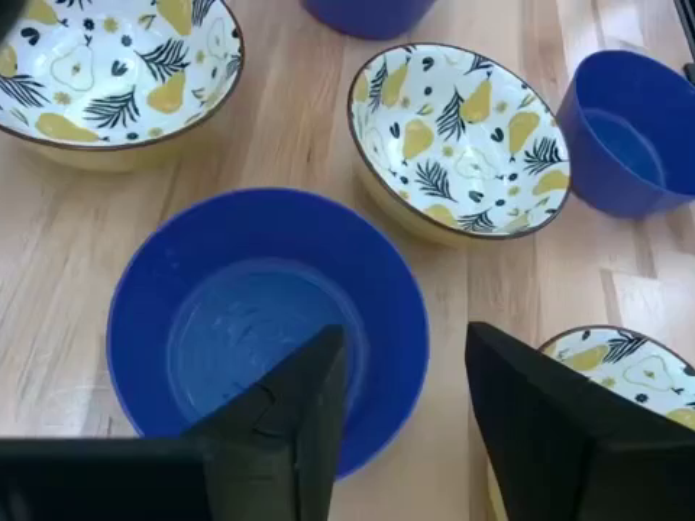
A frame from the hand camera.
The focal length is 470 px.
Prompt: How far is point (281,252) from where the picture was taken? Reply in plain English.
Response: Maybe 22.7 cm.

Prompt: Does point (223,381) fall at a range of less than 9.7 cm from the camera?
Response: No

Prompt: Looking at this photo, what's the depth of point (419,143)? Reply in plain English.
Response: About 27.9 cm from the camera.

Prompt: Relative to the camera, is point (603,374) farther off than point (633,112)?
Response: No

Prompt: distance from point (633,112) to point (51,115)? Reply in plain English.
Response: Around 37.4 cm.

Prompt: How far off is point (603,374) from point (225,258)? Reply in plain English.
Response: About 18.4 cm, straight-line.

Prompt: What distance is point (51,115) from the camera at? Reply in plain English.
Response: Roughly 23.3 cm from the viewpoint.

